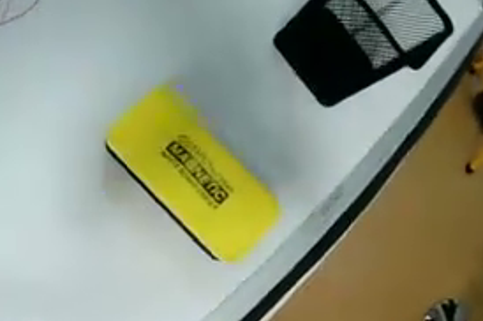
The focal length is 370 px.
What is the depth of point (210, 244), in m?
0.21
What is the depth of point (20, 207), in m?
0.21
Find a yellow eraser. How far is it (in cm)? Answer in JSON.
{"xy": [224, 209], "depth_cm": 21.8}
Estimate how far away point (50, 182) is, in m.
0.21
